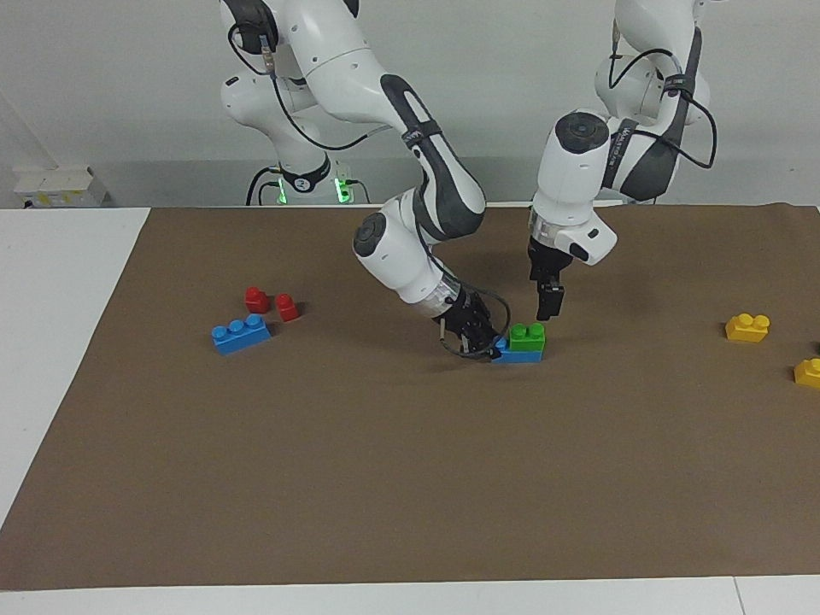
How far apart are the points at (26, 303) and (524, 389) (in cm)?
100.9
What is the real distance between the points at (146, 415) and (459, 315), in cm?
58.4
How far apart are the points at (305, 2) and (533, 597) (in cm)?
91.2
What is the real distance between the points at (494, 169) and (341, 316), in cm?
110.8
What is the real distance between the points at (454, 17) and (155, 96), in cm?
97.7
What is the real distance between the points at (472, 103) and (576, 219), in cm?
115.6
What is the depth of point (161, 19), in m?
1.468
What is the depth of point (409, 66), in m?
1.614
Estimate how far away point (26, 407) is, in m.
0.926
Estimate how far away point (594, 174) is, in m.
0.677
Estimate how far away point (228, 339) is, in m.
0.975
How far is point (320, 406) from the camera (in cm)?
94.4
